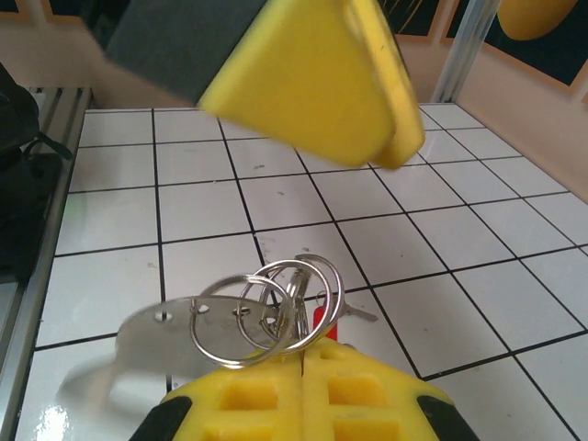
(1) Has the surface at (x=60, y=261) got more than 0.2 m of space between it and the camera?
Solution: yes
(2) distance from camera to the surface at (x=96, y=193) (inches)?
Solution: Somewhere near 17 in.
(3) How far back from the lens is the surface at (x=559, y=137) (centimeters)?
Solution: The camera is 60 cm from the surface at (x=559, y=137).
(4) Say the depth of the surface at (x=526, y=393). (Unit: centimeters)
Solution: Approximately 31 cm.
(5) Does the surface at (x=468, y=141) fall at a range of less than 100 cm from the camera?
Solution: yes
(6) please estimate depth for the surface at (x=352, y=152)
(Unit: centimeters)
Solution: 8 cm or so.
